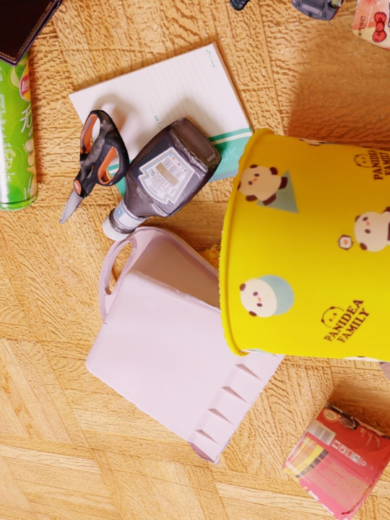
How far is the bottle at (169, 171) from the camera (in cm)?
78.6
